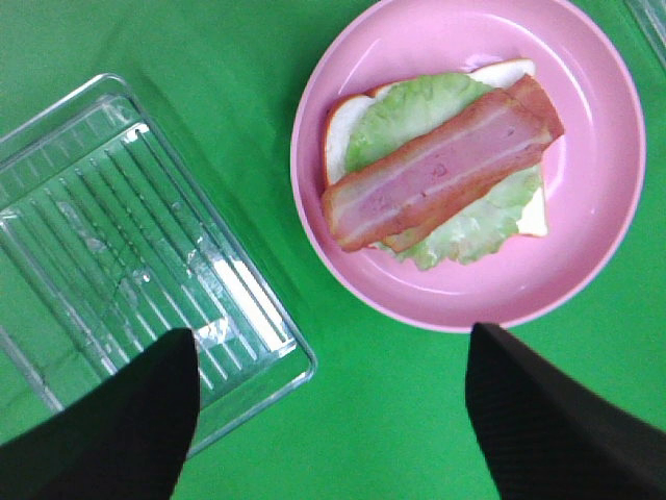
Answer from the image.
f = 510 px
Query: How much distance separates the camera from the spot at pixel x=277, y=322? Measure in millimetres. A rough figure will do. Return JSON.
Result: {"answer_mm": 333}
Query: Which is nearest the camera out of the spot at pixel x=96, y=439 and the spot at pixel x=72, y=308? Return JSON.
Result: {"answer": "spot at pixel x=96, y=439"}
Query: More than 740 mm between the camera and the spot at pixel x=329, y=306? Return JSON.
Result: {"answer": false}
Query: Estimate, in the real 3D scene, the distance from the spot at pixel x=43, y=109 to the spot at pixel x=277, y=322. Measure in millimetres. A rough figure will do. Return JSON.
Result: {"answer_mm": 192}
Query: What's the depth of the spot at pixel x=326, y=395 in this frame? Measure in millimetres. A rough figure will do. Return JSON.
Result: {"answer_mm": 339}
Query: Calculate the distance from the spot at pixel x=329, y=306 to the spot at pixel x=326, y=395. Measure in millimetres. A rough figure will do. Return JSON.
Result: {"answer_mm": 59}
